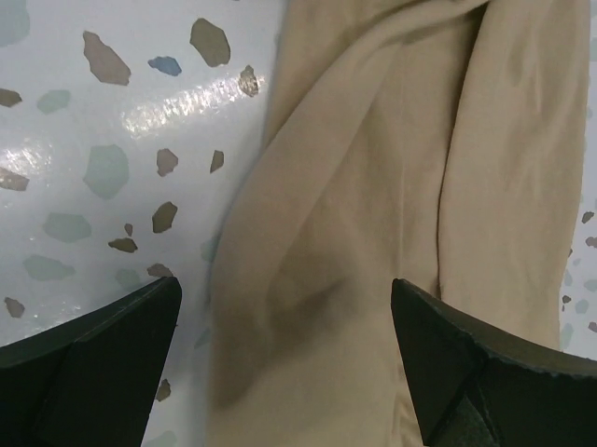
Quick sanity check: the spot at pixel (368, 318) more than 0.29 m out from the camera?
No.

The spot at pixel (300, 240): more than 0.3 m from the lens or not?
No.

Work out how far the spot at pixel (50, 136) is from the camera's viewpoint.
In this image, the depth of the spot at pixel (50, 136) is roughly 0.13 m.

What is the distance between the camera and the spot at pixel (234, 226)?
The spot at pixel (234, 226) has a depth from the camera of 0.15 m.

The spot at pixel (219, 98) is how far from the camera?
Relative to the camera, the spot at pixel (219, 98) sits at a depth of 0.15 m.

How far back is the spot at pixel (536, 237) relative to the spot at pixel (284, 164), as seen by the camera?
Taking the spot at pixel (284, 164) as the reference, the spot at pixel (536, 237) is farther away by 0.09 m.

